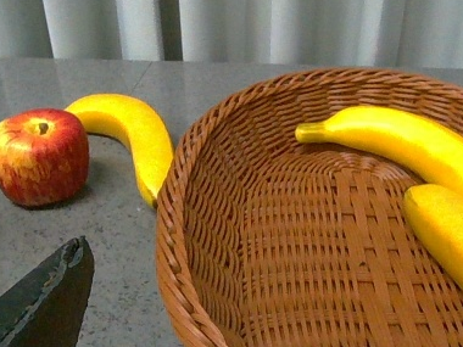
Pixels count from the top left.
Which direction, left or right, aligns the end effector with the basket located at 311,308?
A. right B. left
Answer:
A
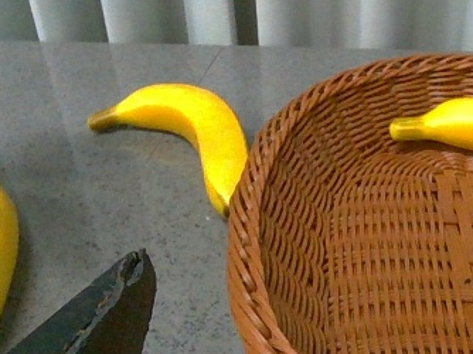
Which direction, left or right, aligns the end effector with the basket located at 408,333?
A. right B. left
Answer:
A
